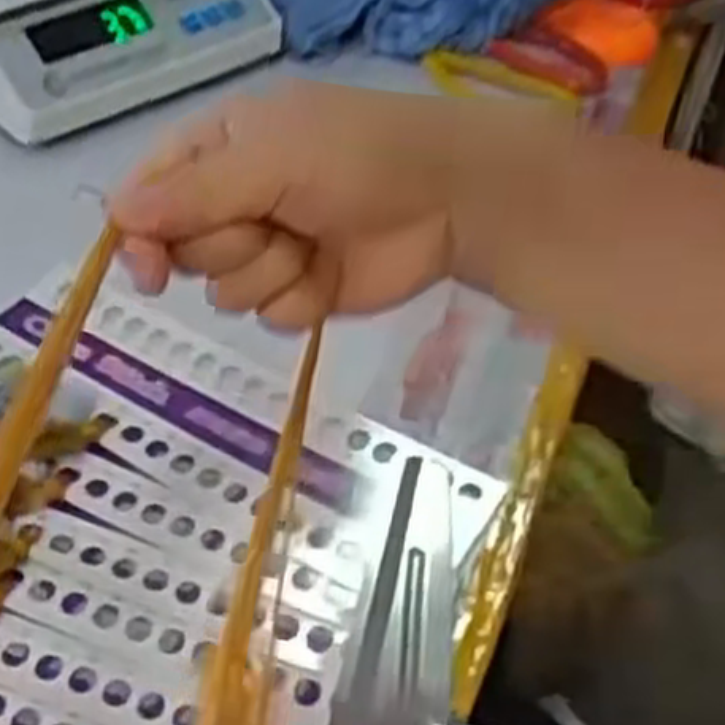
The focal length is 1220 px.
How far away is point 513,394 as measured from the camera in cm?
58.2

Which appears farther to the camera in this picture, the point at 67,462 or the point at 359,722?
the point at 67,462

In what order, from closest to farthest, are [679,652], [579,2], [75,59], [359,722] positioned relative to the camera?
1. [359,722]
2. [75,59]
3. [579,2]
4. [679,652]

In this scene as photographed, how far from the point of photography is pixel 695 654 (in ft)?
3.85

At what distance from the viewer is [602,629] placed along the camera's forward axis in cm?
116.1

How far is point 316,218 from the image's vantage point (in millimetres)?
385

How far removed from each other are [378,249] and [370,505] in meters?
0.15

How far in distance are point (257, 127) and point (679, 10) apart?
53.8 centimetres

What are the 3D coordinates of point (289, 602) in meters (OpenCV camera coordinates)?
(-0.029, 0.093, 0.474)

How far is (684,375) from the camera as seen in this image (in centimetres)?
40.4

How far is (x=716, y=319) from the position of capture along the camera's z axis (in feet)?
1.30

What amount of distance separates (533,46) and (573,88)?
0.145ft

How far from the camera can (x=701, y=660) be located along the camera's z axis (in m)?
1.18

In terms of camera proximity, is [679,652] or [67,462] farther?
[679,652]

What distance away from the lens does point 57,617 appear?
0.45 metres

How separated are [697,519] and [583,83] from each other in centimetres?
50.7

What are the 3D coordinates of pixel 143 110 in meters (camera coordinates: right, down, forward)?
(-0.124, -0.144, 0.686)

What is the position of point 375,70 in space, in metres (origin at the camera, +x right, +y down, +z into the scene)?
(0.007, -0.182, 0.769)

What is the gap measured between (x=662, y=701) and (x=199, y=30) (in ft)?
2.56

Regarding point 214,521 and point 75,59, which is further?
point 75,59

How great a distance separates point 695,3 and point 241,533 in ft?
1.76

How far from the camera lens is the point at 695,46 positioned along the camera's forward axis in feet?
2.85

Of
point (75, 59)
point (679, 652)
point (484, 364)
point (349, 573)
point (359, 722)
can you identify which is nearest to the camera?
point (359, 722)
